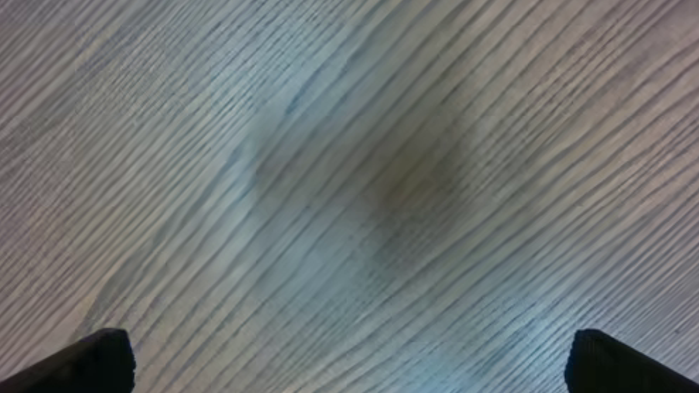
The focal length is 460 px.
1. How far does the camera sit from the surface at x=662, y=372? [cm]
7.3cm
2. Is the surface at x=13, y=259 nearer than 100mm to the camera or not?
No
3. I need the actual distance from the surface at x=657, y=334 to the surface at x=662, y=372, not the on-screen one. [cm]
24.8cm
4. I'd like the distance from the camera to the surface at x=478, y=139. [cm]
25.5cm
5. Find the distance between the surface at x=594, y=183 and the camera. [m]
0.260m
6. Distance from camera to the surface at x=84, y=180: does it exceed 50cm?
No
